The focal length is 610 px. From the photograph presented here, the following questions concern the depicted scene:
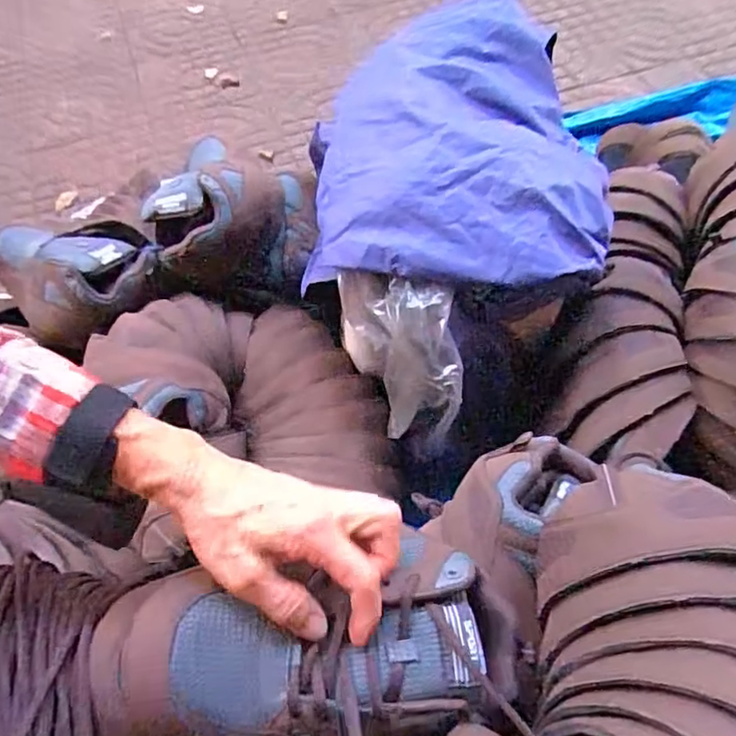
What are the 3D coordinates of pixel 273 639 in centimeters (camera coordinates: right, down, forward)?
(-5.1, 14.7, 32.2)

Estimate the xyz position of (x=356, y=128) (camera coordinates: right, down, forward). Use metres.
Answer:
(-0.013, -0.244, 0.633)

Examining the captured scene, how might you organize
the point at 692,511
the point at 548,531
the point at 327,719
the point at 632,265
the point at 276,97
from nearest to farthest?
the point at 327,719 → the point at 692,511 → the point at 548,531 → the point at 632,265 → the point at 276,97

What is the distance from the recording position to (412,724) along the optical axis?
0.32 meters

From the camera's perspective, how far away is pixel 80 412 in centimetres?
30.7

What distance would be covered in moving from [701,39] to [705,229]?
1030 mm

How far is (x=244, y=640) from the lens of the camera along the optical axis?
1.049ft

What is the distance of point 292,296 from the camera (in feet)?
2.59

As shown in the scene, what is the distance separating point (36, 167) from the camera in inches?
46.00

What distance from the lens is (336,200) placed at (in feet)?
2.02

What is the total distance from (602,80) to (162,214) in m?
1.09

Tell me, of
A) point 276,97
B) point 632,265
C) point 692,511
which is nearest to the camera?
point 692,511

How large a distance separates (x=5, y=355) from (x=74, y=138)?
3.753 feet

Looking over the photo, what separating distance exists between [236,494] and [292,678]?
0.10 meters

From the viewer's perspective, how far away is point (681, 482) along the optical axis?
0.39m

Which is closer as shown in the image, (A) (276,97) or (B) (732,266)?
(B) (732,266)

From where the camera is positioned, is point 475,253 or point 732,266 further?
point 732,266

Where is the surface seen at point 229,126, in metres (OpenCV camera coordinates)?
(-0.292, -0.507, 1.295)

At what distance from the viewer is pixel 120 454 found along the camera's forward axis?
31.0 cm

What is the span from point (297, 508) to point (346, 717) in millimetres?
111

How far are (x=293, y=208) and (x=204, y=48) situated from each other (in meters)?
0.99

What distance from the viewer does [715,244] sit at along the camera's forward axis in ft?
2.41

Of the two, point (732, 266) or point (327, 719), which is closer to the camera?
point (327, 719)
